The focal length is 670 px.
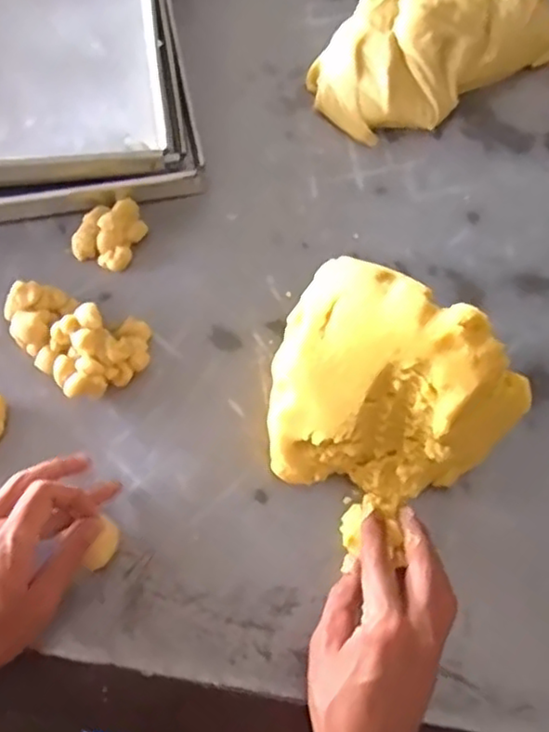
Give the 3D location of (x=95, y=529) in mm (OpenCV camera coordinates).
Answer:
(-115, 105, 425)

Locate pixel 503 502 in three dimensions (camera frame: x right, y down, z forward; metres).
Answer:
(0.166, 0.099, 0.492)

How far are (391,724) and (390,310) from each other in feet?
0.797

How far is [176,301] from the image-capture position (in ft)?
1.771

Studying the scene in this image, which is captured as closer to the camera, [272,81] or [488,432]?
[488,432]

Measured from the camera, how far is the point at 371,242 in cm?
57.0

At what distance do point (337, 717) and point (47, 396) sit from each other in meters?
0.294

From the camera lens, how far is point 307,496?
481 mm

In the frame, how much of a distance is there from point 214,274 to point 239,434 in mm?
138

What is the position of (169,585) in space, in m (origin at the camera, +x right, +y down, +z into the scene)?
(-0.071, 0.149, 0.451)

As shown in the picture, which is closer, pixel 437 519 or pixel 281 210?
pixel 437 519

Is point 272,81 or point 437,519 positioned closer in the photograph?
point 437,519

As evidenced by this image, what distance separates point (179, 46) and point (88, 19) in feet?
0.281

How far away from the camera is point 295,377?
17.44 inches

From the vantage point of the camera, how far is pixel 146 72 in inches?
23.02

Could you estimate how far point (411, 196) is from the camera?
59.4cm

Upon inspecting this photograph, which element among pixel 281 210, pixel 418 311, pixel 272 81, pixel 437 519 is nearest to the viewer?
pixel 418 311

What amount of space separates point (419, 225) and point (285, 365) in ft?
0.690

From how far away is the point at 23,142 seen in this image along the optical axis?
0.553 m

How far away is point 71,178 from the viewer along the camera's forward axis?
53.3 cm

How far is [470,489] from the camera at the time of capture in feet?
1.635

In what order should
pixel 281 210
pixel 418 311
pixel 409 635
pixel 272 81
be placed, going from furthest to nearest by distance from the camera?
pixel 272 81 → pixel 281 210 → pixel 418 311 → pixel 409 635

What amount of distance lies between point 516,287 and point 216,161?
0.276m
